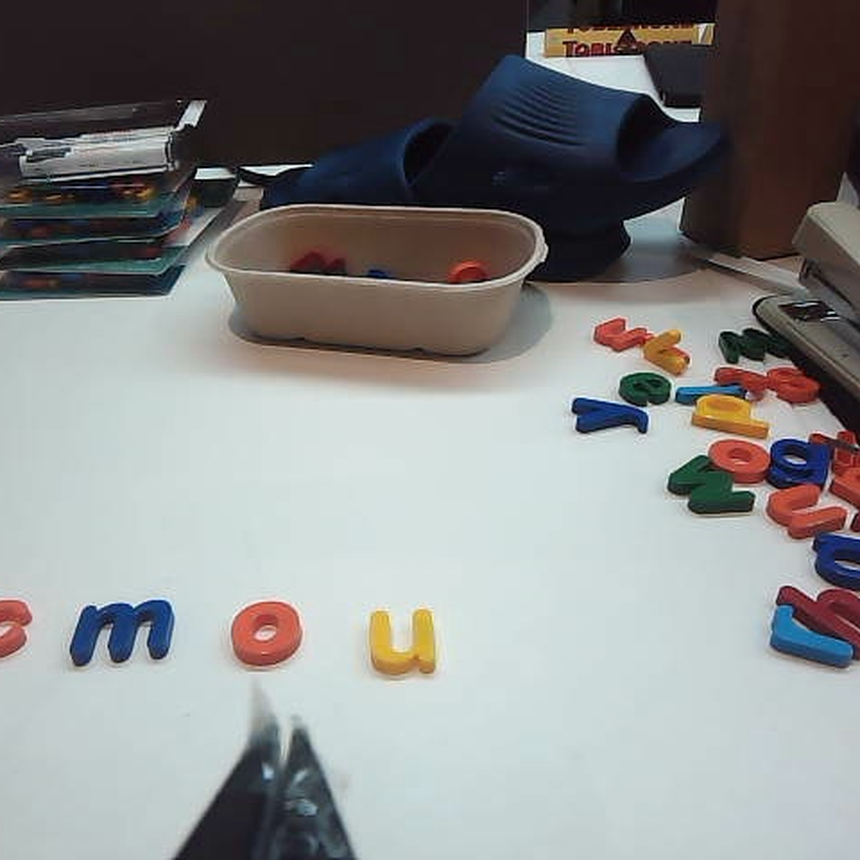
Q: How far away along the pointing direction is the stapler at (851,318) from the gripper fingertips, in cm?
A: 31.8
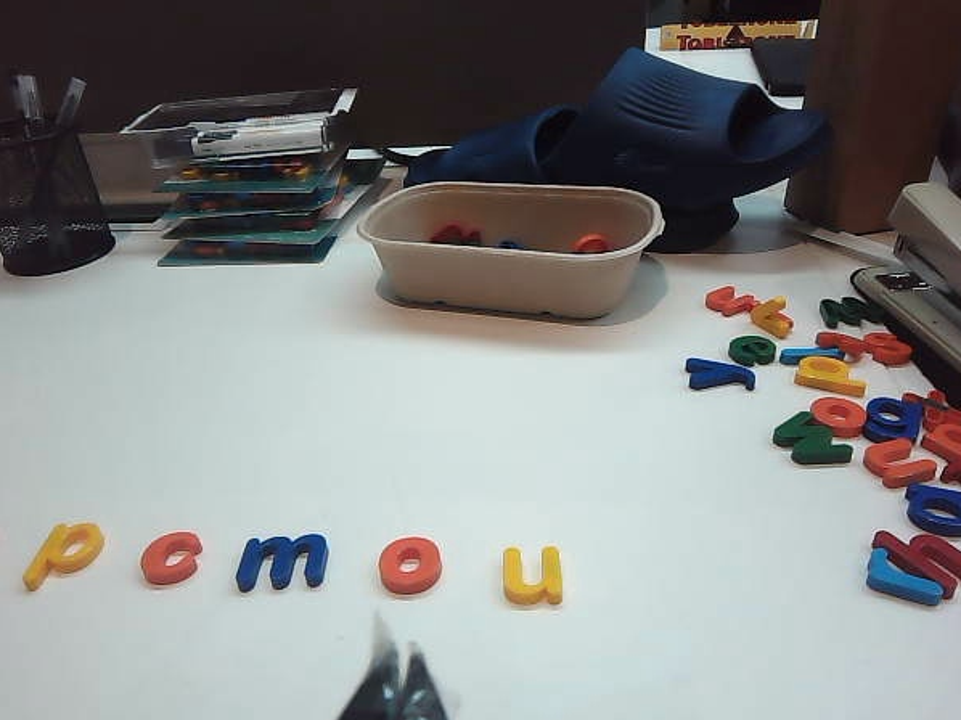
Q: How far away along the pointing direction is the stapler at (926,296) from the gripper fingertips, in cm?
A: 31.8
